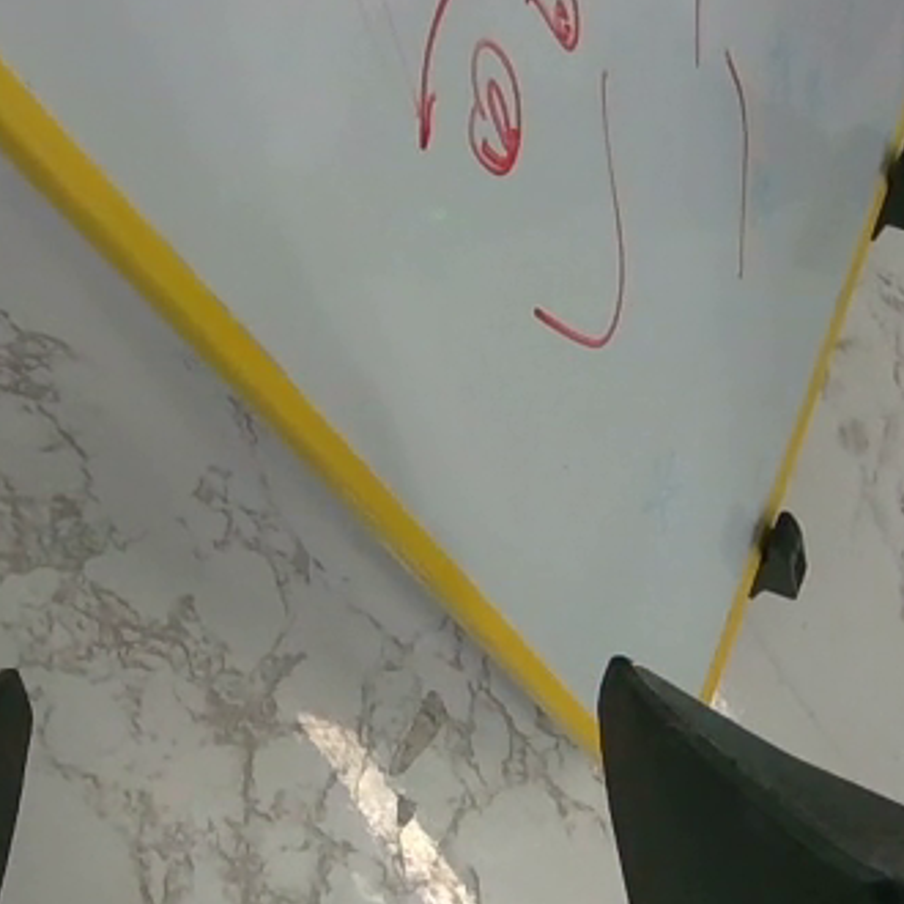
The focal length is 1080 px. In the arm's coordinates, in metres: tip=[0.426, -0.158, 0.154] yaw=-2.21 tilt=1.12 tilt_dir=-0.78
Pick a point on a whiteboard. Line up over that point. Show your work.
Whiteboard: at (497, 187)
Where the gripper would land: (172, 751)
Gap right in the picture ≈ 0.040 m
Gap up in the picture ≈ 0.094 m
Picture right, in the arm's axes = (cos(yaw), sin(yaw)) = (cos(-2.21), sin(-2.21)) = (-0.597, -0.803)
Picture up, in the arm's axes = (-sin(yaw), cos(yaw)) = (0.803, -0.597)
Move = gap right * picture right + gap up * picture up = 0.040 * (-0.597, -0.803) + 0.094 * (0.803, -0.597) = (0.052, -0.088) m
New position = tip + move = (0.426, -0.158) + (0.052, -0.088) = (0.478, -0.246) m
Length of the move = sqrt(0.052^2 + (-0.088)^2) = 0.102 m
Lined up before moving (within 0.02 m)? 0.102 >= 0.02, so no
